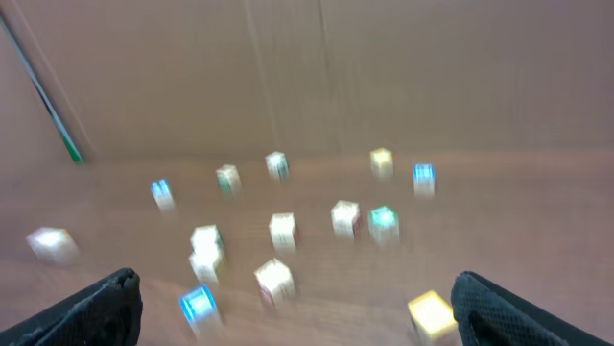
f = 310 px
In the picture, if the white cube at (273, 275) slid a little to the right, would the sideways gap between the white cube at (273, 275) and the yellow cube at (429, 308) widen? no
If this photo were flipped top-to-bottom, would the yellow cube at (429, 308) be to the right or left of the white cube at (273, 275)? right
